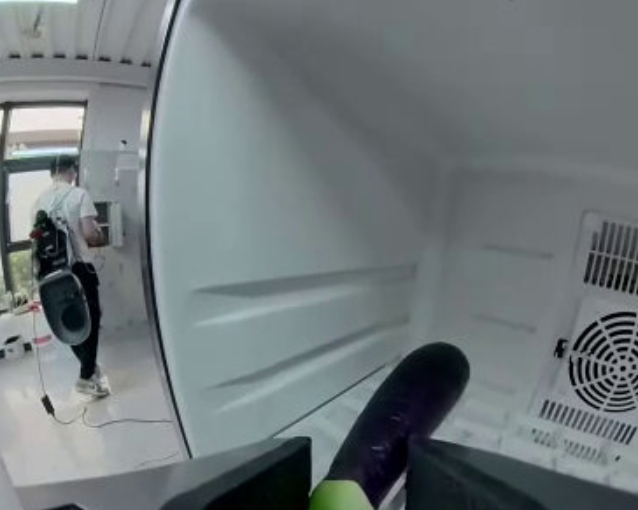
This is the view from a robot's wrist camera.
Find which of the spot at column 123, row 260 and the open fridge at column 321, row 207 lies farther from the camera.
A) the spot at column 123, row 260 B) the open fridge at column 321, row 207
A

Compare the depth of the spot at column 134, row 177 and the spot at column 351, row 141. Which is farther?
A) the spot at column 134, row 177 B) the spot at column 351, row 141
A

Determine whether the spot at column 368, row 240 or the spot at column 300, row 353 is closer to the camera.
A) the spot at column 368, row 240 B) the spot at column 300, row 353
B

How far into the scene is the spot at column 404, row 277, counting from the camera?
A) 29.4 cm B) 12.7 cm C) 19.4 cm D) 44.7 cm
C

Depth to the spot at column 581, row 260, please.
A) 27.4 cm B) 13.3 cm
B

